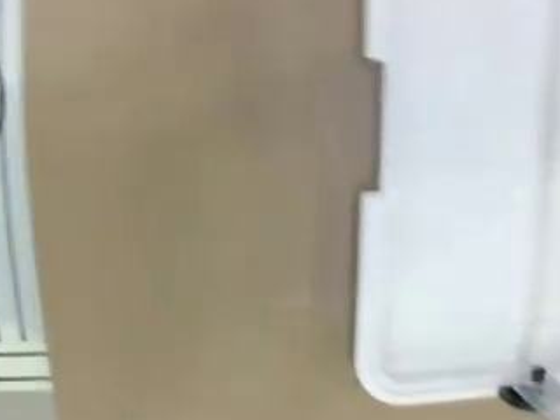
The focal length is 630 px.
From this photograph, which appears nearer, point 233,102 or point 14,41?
point 233,102

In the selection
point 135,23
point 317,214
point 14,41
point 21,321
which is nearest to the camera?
point 135,23

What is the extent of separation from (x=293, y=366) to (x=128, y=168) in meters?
0.213

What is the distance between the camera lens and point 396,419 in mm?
547

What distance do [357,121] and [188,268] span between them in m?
0.175

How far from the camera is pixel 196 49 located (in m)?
0.465

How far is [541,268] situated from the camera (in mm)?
521

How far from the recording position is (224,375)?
52.0 centimetres

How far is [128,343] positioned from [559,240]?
0.377m

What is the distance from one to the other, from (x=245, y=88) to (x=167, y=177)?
90 mm

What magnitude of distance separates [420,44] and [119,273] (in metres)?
0.296

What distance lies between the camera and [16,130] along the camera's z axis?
60.0 centimetres

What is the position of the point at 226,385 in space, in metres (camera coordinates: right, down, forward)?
(-0.046, 0.148, 0.523)

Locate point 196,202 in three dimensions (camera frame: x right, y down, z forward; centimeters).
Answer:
(-6.4, -0.7, 48.8)

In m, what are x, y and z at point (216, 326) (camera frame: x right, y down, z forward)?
(-0.052, 0.094, 0.511)

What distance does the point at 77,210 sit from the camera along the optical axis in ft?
1.569

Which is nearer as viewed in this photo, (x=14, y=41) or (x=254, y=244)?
(x=254, y=244)

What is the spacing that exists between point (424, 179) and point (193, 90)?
0.192m

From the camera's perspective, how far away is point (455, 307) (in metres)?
0.520

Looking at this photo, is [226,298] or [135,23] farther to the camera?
[226,298]

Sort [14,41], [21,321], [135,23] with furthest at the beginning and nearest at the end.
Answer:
[21,321] → [14,41] → [135,23]

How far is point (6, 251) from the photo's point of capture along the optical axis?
62.2cm

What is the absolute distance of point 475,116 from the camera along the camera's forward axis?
0.492 metres
